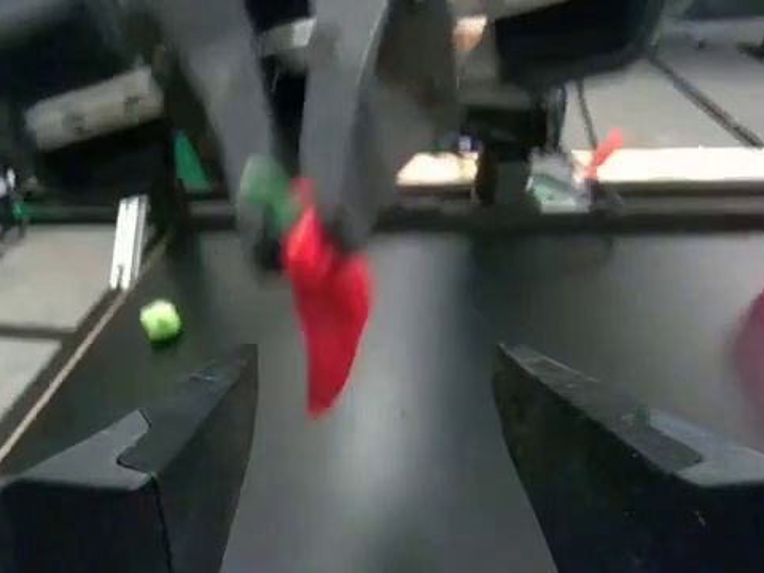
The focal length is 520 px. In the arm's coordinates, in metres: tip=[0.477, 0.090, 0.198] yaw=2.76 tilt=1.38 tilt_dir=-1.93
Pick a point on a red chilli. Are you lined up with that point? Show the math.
Red chilli: at (325, 311)
Where the gripper would land if lowered straight down: (389, 371)
Offset right in the image ≈ -0.011 m
Offset up in the image ≈ -0.004 m
Image right, in the arm's axes = (cos(yaw), sin(yaw)) = (cos(2.76), sin(2.76)) = (-0.928, 0.372)
Image up, in the arm's axes = (-sin(yaw), cos(yaw)) = (-0.372, -0.928)
Move = offset right × image right + offset up × image up = -0.011 × (-0.928, 0.372) + (-0.004) × (-0.372, -0.928) = (0.012, 0.000) m
Goal = tip + move = (0.477, 0.090) + (0.012, 0.000) = (0.489, 0.090) m
Distance to move = √(0.012² + 0.000²) = 0.012 m
Lined up (within 0.02 m)? 0.012 < 0.02, so yes
